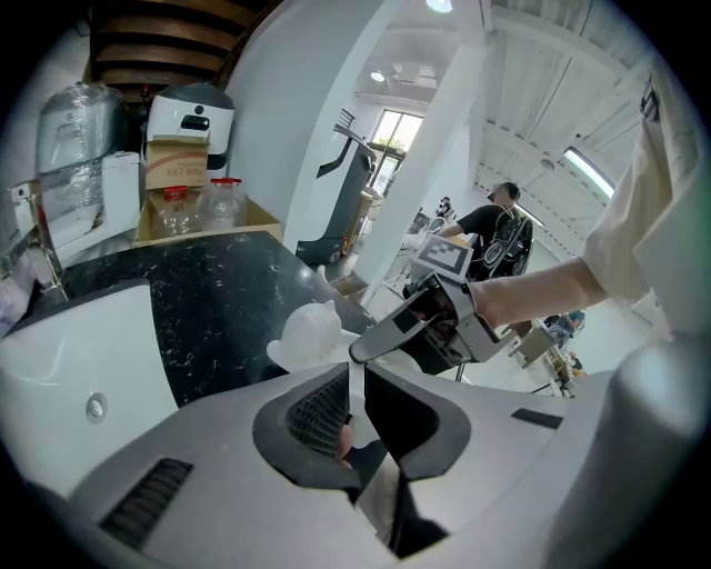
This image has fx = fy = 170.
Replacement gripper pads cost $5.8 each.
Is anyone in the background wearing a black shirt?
Yes, a person in the background has a black shirt on.
What's the depth of point column 428, row 157 in this frame in inches? Round it. Just the number.
40
is the figurine at column 312, row 335 closer than 3 inches to the camera
(yes/no)
No.
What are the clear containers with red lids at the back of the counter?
They're clear plastic jugs or jars.
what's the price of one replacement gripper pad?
$5.8 each
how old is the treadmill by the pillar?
Can't tell from the photo.
Find the distance between point column 339, row 127 and the camera. (in inches) Round it. Just the number.
32
